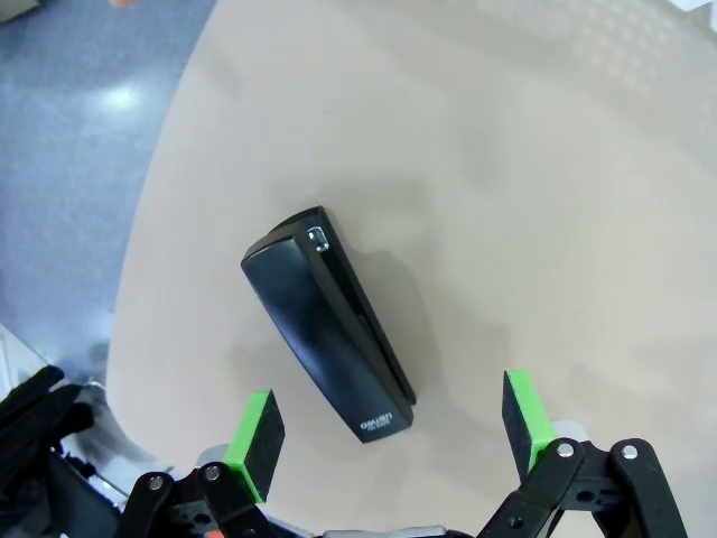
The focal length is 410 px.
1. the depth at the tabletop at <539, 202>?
around 19.6cm
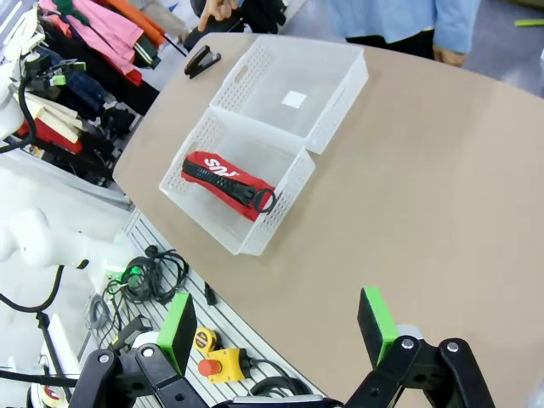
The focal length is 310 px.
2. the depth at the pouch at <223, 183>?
around 51.5cm
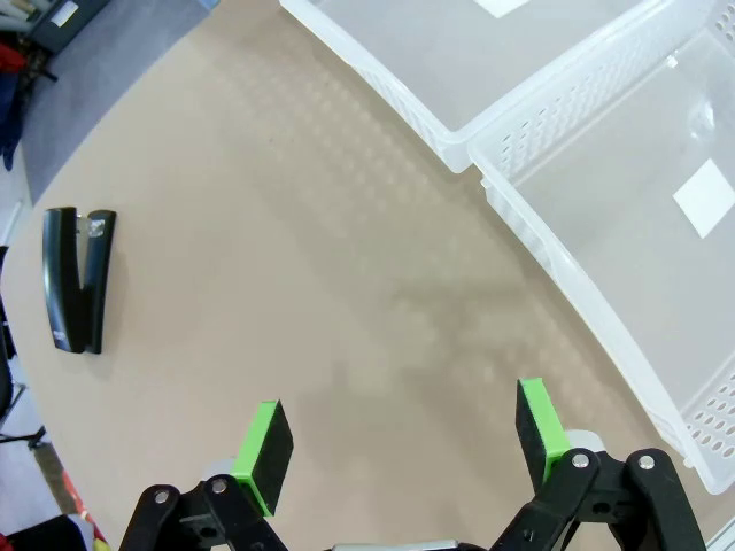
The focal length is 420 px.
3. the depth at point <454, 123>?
around 25.0cm
